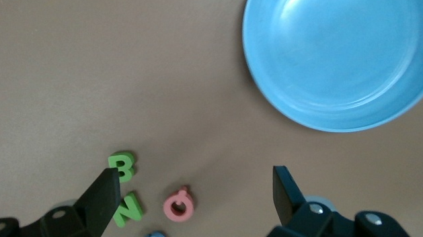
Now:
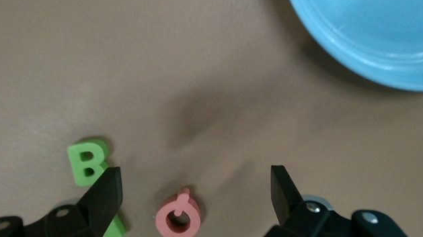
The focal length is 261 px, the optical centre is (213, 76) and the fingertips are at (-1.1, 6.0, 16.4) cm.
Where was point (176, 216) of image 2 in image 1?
[177, 205]
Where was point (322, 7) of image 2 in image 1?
[275, 74]
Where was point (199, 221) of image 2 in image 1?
[192, 209]
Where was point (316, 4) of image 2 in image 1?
[270, 72]
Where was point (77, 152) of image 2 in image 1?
[114, 161]
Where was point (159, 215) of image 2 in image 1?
[166, 204]
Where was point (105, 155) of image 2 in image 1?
[132, 163]
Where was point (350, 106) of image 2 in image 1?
[293, 137]
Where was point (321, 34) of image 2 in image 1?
[271, 92]
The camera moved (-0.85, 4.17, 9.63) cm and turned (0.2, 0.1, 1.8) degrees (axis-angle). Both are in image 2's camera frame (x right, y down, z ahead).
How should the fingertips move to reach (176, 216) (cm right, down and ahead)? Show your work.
In image 1: (177, 205)
Lens distortion: small
Corrected for the turn = (177, 205) rotated by (-0.2, -0.1, -1.8) degrees = (181, 207)
Shift in y = 207 − 216 = -9 px, too small to triangulate
Depth ≈ 19.5 cm
Right of the camera = (x − centre x) × depth / focal length = (176 − 213) × 19.5 / 261 = -2.8 cm
Down from the camera = (y − centre y) × depth / focal length = (216 − 76) × 19.5 / 261 = 10.5 cm
Offset = (right, down, depth) − fingertips = (-2.8, 10.5, 19.5) − (-1.1, 6.0, 16.4) = (-1.7, 4.5, 3.1) cm
Between the fingers? no
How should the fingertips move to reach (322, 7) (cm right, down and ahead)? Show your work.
In image 1: (275, 74)
Lens distortion: small
Corrected for the turn = (275, 74) rotated by (-0.2, -0.1, -1.8) degrees = (274, 73)
Shift in y = 73 − 7 = 66 px
Pixels from centre = 73 − 76 = -3 px
Depth = (focal length × move down − pixels from centre × move ahead) / shift = (261 × 4.17 − (-3) × 9.63) / 66 = (1088.37 − (-28.89)) / 66 = 1117.26 / 66 = 16.9 cm
Right of the camera = (x − centre x) × depth / focal length = (322 − 213) × 16.9 / 261 = 7.1 cm
Down from the camera = (y − centre y) × depth / focal length = (7 − 76) × 16.9 / 261 = -4.5 cm
Offset = (right, down, depth) − fingertips = (7.1, -4.5, 16.9) − (-1.1, 6.0, 16.4) = (8.2, -10.5, 0.5) cm
Between the fingers? no
